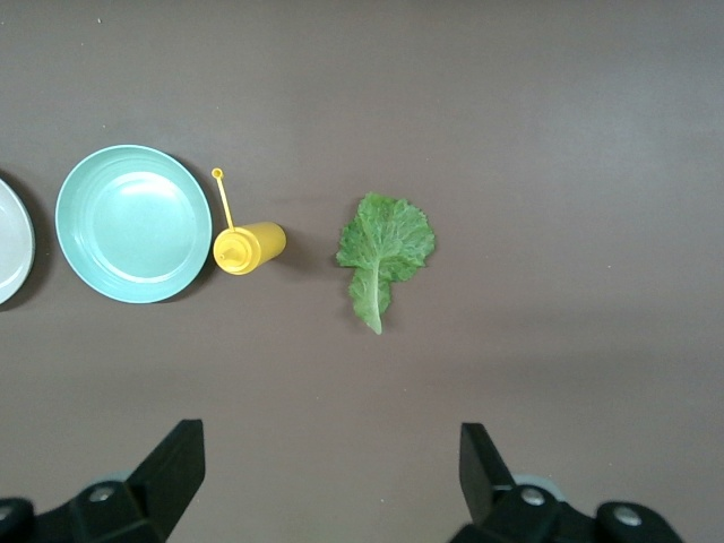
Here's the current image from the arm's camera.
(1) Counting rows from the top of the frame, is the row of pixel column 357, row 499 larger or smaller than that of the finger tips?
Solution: The row number is larger for pixel column 357, row 499.
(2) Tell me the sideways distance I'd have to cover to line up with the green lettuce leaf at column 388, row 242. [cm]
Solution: Should be 4.5 centimetres to the right.
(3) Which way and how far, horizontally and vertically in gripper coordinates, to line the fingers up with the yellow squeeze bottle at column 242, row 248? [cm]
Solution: It's 10.4 centimetres to the left and 5.4 centimetres up.
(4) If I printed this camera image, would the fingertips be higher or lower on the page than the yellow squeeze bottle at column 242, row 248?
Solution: The fingertips are lower in the camera image.
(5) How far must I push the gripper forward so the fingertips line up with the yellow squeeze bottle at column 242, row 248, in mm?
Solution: Close to 267 millimetres.
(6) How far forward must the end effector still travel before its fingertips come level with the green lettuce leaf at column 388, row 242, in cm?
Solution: 39.7 centimetres along the approach axis.
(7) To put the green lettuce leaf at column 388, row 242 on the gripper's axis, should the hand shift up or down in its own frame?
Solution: For pointing at the green lettuce leaf at column 388, row 242, the required vertical shift in the gripper's frame is up.
